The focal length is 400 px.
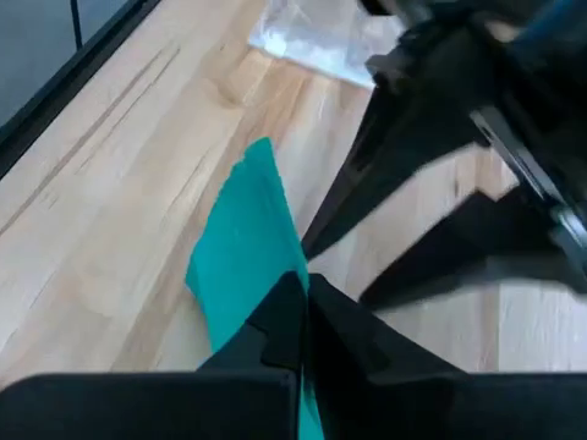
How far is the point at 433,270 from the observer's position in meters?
0.157

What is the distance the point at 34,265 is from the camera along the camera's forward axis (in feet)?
0.587

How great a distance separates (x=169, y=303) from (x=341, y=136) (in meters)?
0.155

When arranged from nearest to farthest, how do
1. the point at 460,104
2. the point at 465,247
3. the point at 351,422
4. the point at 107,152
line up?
the point at 351,422
the point at 460,104
the point at 465,247
the point at 107,152

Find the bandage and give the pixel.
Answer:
(240, 249)

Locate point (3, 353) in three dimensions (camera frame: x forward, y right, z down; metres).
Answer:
(0.158, -0.123, 0.057)

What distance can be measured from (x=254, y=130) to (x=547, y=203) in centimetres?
16.5

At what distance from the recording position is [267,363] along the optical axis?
0.060 m

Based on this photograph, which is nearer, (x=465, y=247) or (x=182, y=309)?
(x=465, y=247)

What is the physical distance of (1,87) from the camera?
3.592 ft

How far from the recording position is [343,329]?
0.241ft

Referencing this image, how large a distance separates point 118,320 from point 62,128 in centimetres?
12.1

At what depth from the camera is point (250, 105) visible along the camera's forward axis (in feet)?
0.858

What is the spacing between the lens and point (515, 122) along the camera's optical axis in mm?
130

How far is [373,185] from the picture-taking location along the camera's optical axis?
148 millimetres

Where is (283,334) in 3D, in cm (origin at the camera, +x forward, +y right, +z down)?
(7.0, -0.2, 2.0)

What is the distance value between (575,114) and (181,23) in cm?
26.1

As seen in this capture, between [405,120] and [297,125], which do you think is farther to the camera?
[297,125]
